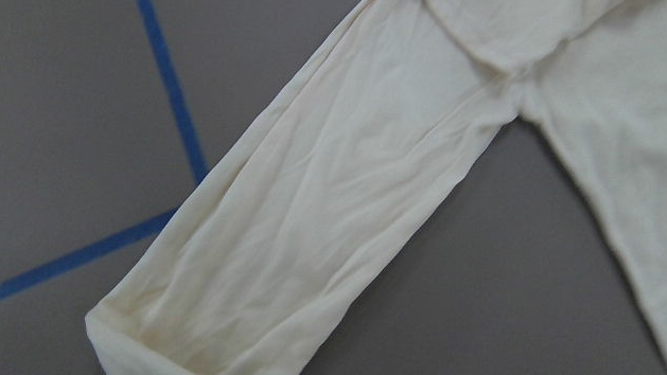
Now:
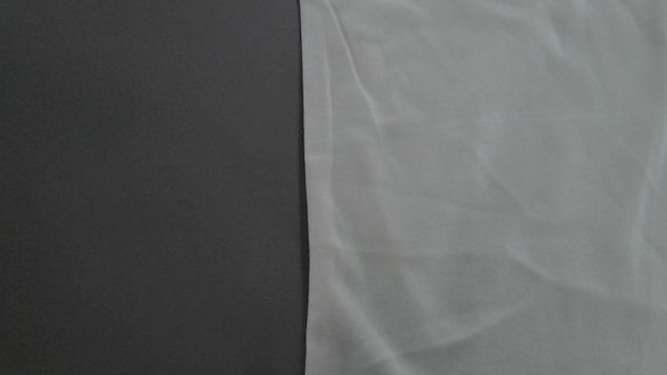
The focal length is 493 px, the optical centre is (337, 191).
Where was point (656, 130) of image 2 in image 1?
out of view
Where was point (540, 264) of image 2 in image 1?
out of view
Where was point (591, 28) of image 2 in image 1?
out of view
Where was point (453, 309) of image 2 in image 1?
out of view
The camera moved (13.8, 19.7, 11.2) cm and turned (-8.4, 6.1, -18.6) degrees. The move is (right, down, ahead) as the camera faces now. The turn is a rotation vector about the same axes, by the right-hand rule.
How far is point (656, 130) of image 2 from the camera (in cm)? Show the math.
Same point in image 1: out of view, so can't triangulate
Depth by eye ≈ 19.9 cm
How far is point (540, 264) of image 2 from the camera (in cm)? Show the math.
Same point in image 1: out of view, so can't triangulate
Depth by eye ≈ 18.7 cm
